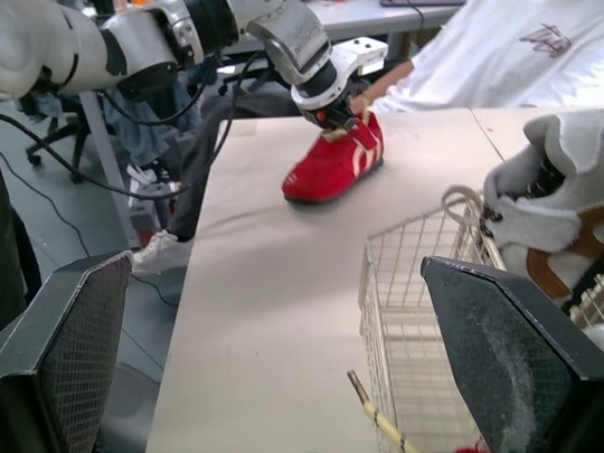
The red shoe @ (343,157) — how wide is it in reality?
Maybe 6.6 centimeters.
